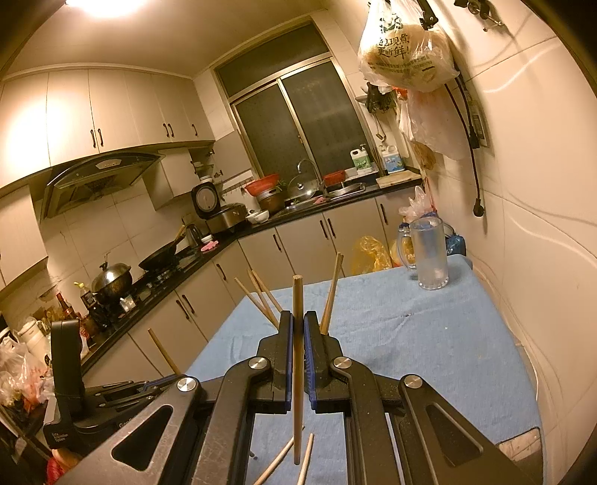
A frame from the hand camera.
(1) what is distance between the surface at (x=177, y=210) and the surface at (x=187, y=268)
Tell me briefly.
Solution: ~0.87 m
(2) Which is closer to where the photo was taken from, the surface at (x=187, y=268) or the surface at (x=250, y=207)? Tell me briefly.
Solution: Going with the surface at (x=187, y=268).
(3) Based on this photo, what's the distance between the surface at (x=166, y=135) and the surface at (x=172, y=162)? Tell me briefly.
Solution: Somewhere around 0.24 m.
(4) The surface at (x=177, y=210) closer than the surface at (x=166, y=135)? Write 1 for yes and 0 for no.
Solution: 0
